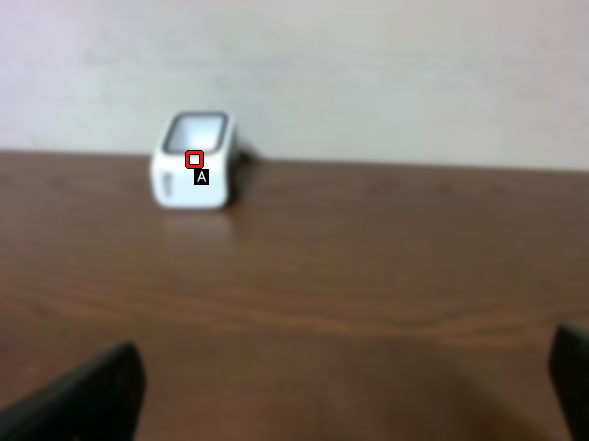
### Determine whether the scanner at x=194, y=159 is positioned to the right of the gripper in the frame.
Nope.

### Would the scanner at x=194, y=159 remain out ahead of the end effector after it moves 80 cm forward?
Nope.

